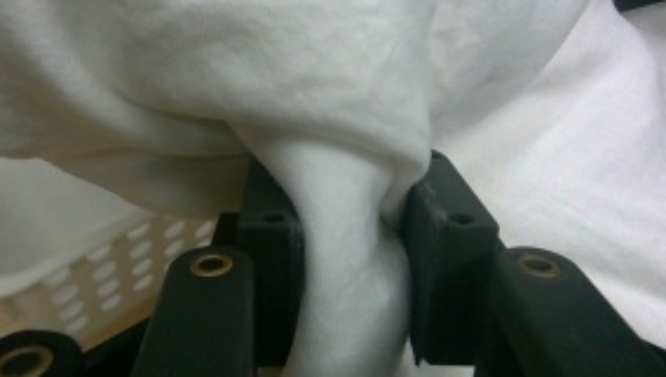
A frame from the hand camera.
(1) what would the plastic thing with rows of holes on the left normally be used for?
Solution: it's a basket, normally used for holding or carrying things like laundry.
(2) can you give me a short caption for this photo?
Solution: a black robot gripper pinches a fold of white fabric, with a perforated basket behind it.
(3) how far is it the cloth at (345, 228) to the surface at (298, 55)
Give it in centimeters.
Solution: 3 centimetres
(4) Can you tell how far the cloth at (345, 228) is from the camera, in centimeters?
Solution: 8 centimetres
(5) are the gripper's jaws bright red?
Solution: no, they're black
